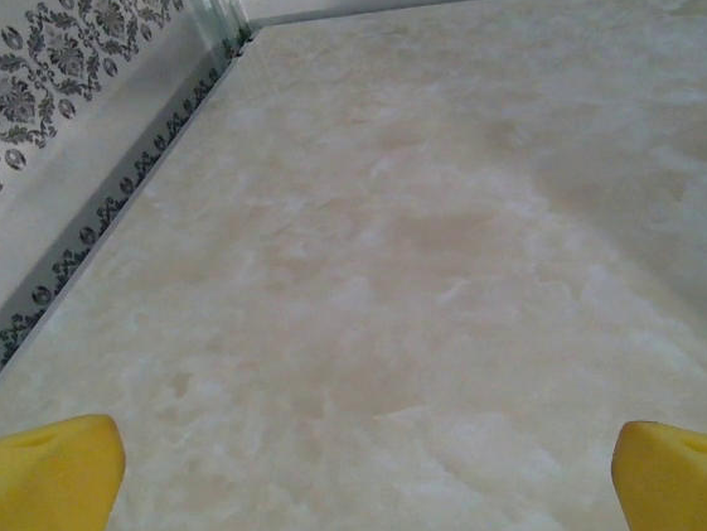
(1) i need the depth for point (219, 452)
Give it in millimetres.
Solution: 209 mm
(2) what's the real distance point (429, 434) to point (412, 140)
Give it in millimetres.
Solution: 188 mm
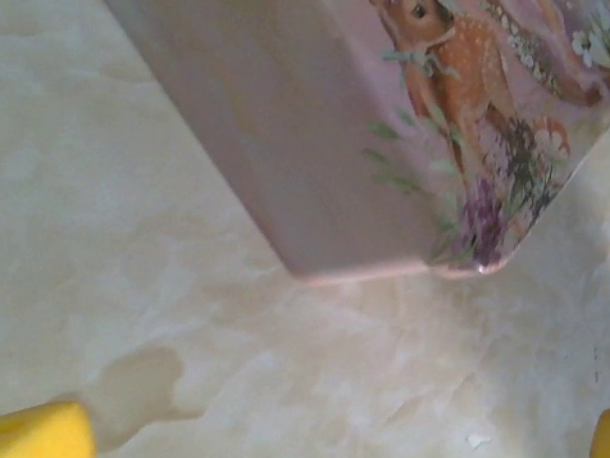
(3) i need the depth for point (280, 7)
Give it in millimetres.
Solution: 119 mm
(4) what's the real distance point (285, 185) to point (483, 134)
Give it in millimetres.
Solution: 61 mm
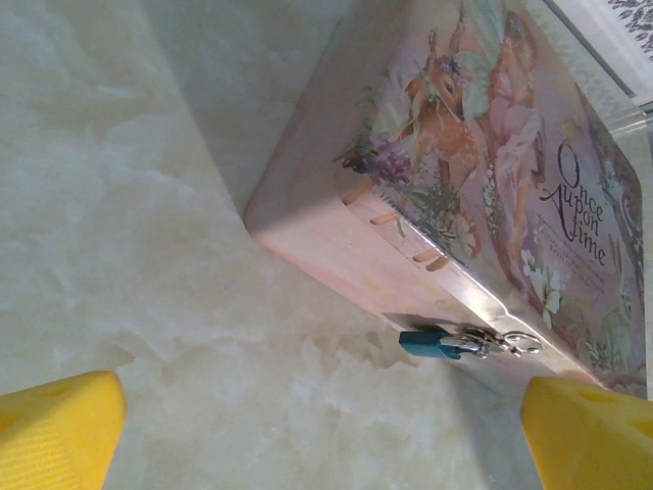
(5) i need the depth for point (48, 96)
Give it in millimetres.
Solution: 152 mm
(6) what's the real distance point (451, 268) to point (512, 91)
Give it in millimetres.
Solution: 108 mm
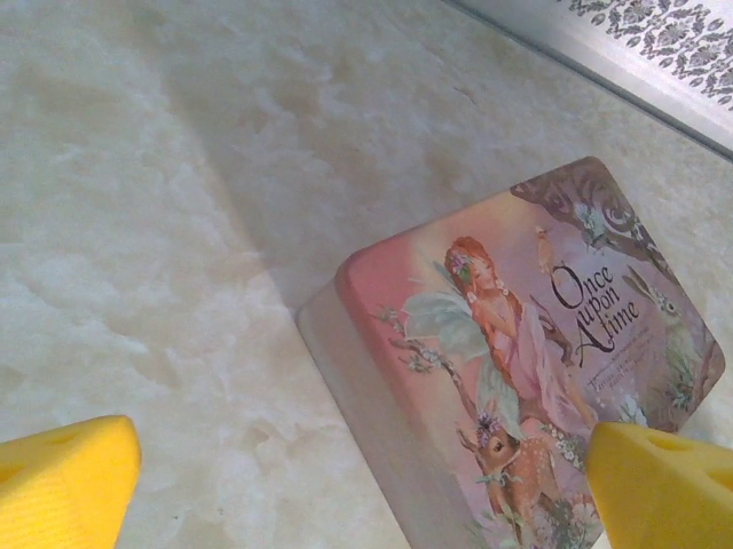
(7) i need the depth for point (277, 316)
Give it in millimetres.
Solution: 276 mm
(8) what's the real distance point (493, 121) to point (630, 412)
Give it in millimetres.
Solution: 289 mm
